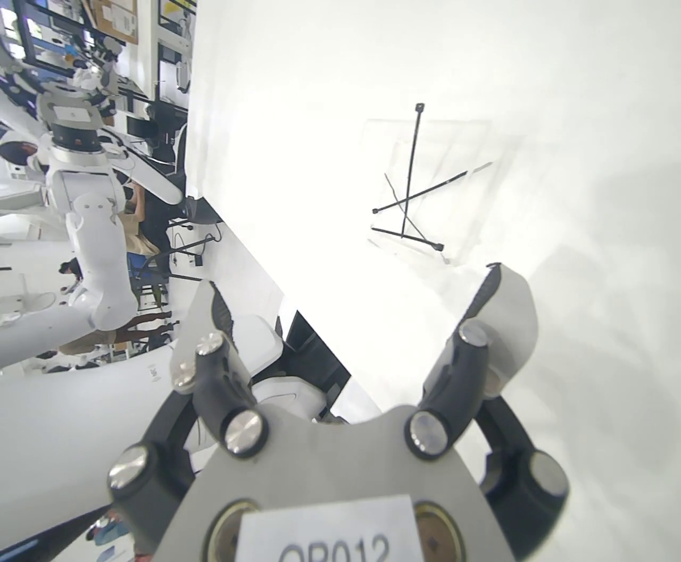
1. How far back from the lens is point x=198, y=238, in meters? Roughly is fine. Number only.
2.85
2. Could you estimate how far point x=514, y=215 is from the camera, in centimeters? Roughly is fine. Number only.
16
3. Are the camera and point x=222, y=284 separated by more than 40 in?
yes
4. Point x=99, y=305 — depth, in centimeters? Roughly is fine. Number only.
58
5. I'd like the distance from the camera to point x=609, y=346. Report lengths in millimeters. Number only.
130
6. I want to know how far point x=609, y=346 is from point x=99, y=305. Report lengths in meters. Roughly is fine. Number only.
0.87
